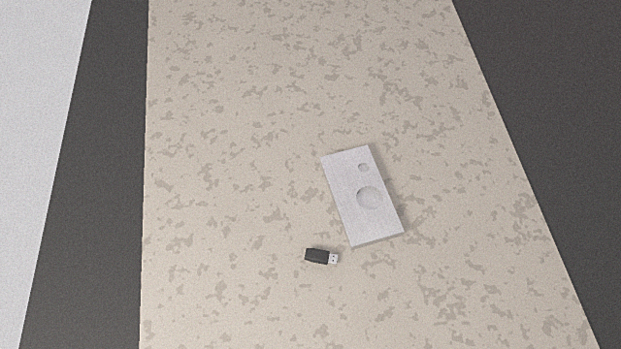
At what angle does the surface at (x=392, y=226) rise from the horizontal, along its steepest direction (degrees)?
0°
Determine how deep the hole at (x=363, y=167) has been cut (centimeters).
0.4 cm
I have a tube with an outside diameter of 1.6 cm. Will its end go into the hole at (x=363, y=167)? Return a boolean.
false
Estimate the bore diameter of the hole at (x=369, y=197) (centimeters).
2.2 cm
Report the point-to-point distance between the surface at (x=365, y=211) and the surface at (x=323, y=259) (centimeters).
5.2 cm
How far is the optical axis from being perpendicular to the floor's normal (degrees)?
61°
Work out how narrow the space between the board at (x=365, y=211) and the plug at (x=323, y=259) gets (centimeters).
1.2 cm
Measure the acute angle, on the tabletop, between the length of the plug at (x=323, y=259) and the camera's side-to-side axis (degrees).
11°
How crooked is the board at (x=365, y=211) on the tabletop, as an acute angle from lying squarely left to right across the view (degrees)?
73°
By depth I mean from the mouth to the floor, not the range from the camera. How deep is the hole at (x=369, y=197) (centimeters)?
0.6 cm
